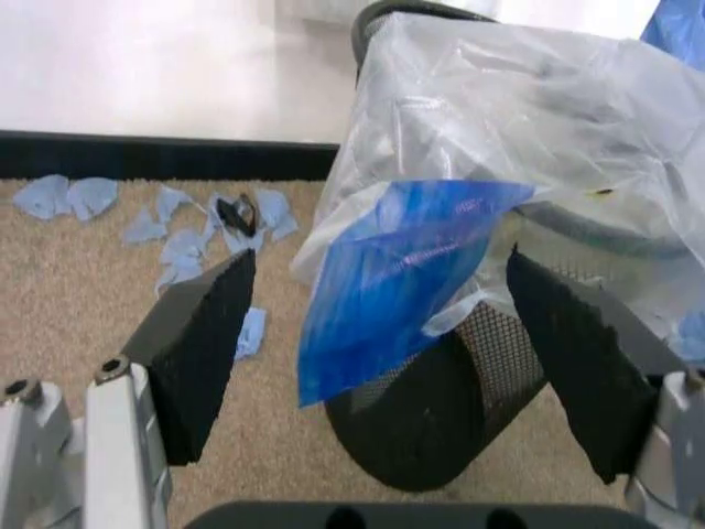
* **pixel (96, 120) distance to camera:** 0.45 meters.
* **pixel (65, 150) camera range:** 0.45 meters.
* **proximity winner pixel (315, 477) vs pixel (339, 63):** Pixel (315, 477).
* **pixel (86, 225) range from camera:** 0.44 meters.
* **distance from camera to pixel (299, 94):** 0.51 meters.
